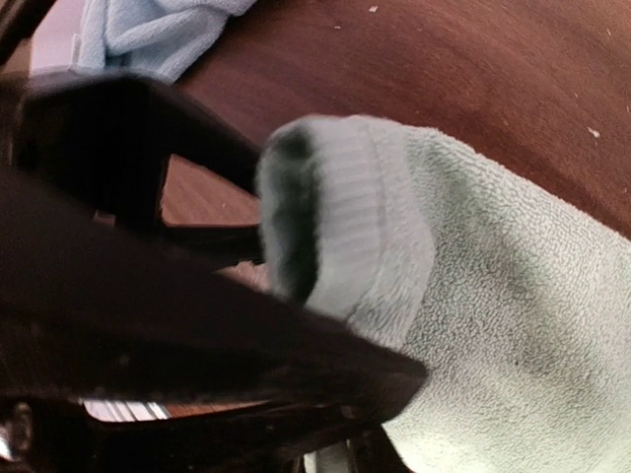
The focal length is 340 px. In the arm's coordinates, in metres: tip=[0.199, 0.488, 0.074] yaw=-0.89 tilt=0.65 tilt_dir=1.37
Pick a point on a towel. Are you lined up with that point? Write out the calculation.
Towel: at (446, 281)
Spot straight below the gripper: (379, 362)
Gap right in the image ≈ 0.031 m
Gap up in the image ≈ 0.039 m
Image right, in the arm's axes = (cos(yaw), sin(yaw)) = (cos(-0.89), sin(-0.89)) = (0.629, -0.777)
Image up, in the arm's axes = (-sin(yaw), cos(yaw)) = (0.777, 0.629)
Move = gap right × image right + gap up × image up = 0.031 × (0.629, -0.777) + 0.039 × (0.777, 0.629) = (0.050, 0.000) m
New position = tip + move = (0.199, 0.488) + (0.050, 0.000) = (0.249, 0.488) m
Length of the move = √(0.050² + 0.000²) = 0.050 m
Lined up (within 0.02 m)? 0.050 ≥ 0.02, so no
